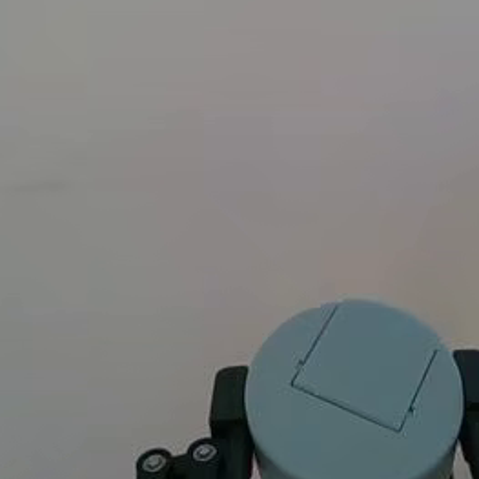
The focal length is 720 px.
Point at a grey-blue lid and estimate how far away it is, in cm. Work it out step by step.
Pixel: (354, 385)
Edges: (248, 417), (461, 417)
Apparent size = 461 - 248 = 213 px
Real size ≈ 4.9 cm
Distance from the camera = focal length * real size / apparent size = 720 * 4.9 / 213 = 16.6 cm
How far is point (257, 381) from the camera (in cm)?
17.0
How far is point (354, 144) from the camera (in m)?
0.537
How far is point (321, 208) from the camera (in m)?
0.526
